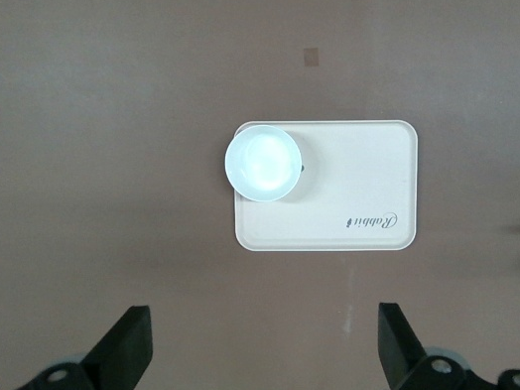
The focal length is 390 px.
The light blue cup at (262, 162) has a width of 11.9 cm.
